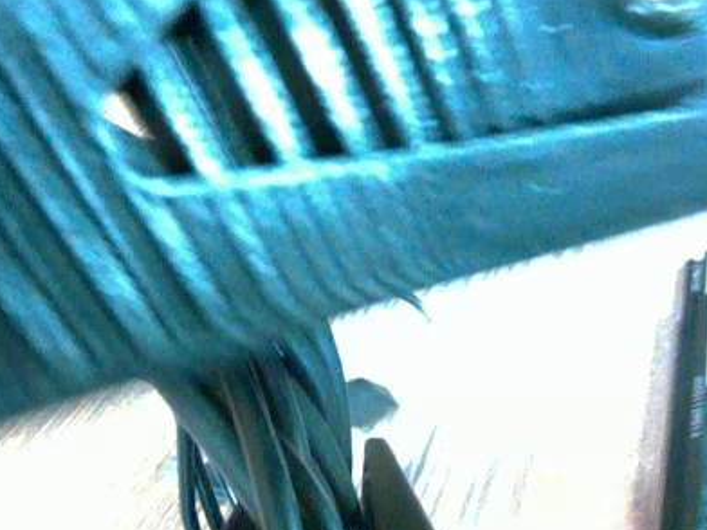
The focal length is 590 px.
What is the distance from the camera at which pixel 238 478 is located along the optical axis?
70 mm

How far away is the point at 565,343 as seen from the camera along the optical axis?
14.46 inches

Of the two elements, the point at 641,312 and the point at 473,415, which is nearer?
the point at 473,415

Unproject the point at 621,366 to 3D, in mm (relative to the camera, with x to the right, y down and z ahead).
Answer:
(170, 65, 377)

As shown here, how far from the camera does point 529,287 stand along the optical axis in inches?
14.92

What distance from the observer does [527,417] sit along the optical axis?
1.077ft

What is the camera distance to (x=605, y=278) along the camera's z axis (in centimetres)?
41.1

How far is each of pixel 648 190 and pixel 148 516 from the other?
0.767 feet

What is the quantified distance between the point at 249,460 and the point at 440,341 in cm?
26.7

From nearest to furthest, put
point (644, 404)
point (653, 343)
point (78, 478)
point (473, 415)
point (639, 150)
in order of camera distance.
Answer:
point (639, 150) → point (78, 478) → point (473, 415) → point (644, 404) → point (653, 343)

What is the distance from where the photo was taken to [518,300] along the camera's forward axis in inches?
14.56

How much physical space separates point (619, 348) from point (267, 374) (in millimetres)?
361

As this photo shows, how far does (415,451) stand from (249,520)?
23.9 cm

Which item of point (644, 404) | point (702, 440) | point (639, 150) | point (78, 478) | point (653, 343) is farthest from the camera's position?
point (653, 343)

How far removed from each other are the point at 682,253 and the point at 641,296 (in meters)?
0.074

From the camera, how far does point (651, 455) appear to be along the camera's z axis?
0.348 meters

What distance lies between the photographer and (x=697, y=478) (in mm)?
322

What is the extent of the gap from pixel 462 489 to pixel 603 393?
4.86 inches

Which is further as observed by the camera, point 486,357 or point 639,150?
point 486,357

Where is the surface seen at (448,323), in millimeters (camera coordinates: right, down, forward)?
(54, 34, 338)

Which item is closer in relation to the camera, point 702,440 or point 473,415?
point 473,415

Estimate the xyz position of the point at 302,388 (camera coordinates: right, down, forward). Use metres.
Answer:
(-0.007, 0.016, 0.078)

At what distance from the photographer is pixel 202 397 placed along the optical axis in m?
0.071
